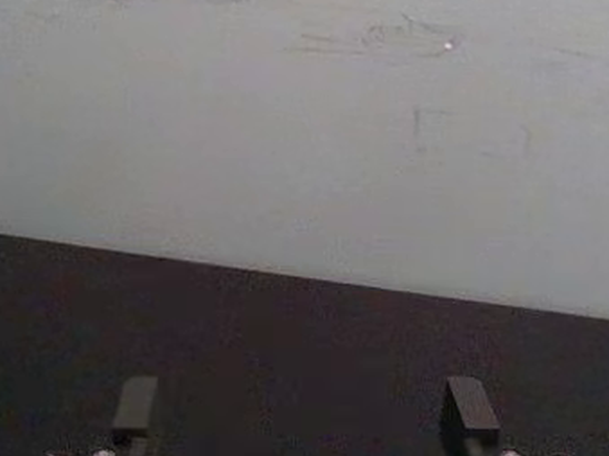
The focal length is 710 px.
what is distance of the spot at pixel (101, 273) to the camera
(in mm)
Approximately 410 mm.
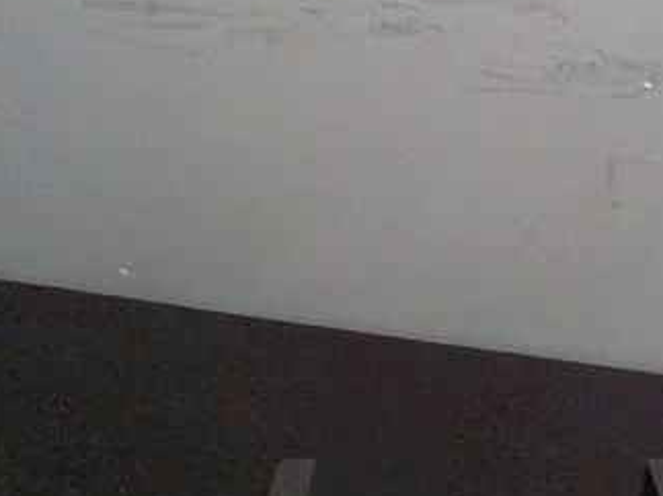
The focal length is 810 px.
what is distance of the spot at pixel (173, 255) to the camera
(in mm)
Approximately 455 mm.
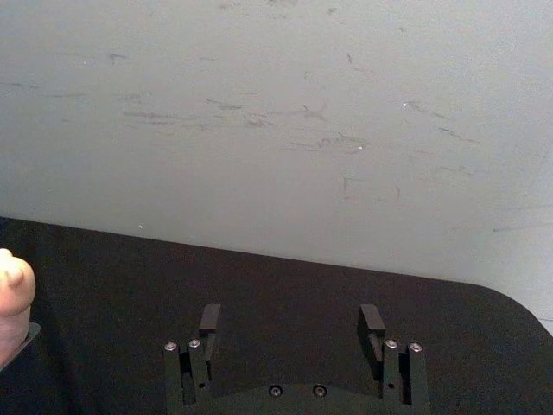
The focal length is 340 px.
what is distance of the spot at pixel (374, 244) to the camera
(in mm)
Approximately 424 mm.
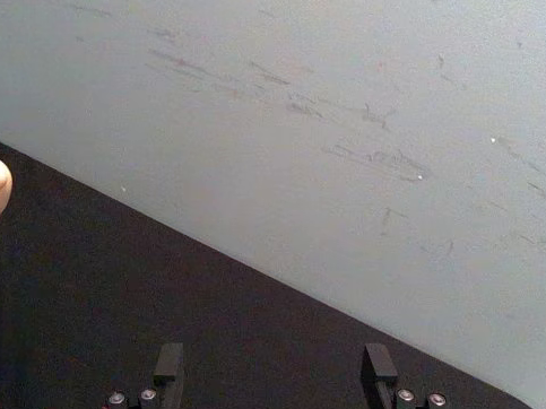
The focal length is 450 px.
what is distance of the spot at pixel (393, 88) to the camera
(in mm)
Approximately 372 mm.
